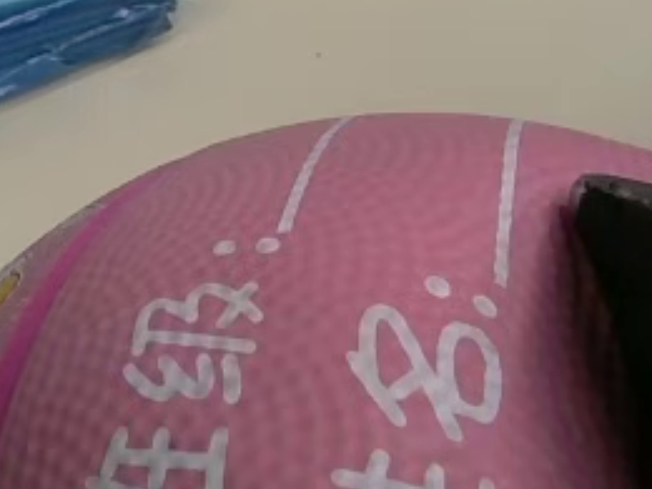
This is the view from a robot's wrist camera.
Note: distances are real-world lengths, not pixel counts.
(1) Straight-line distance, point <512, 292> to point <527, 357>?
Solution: around 0.3 inches
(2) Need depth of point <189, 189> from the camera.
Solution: around 4.4 inches
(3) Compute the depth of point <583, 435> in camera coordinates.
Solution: around 3.5 inches
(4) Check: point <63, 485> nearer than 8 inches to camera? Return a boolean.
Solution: true
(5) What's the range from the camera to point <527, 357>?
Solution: around 3.6 inches
